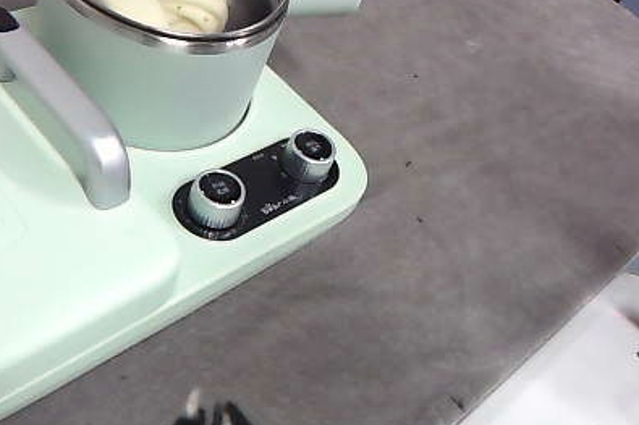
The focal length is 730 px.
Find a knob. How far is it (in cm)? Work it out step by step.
Position in the image: (219, 191)
Opposite edges: (216, 170), (216, 228)
Span in pixels = 228 - 170 = 58 px
Physical span ≈ 3.6 cm
Distance = focal length · physical span / span in pixels = 730 · 3.6 / 58 = 45.3 cm
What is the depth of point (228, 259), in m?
0.433
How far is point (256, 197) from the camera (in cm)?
46.7
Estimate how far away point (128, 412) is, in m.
0.422
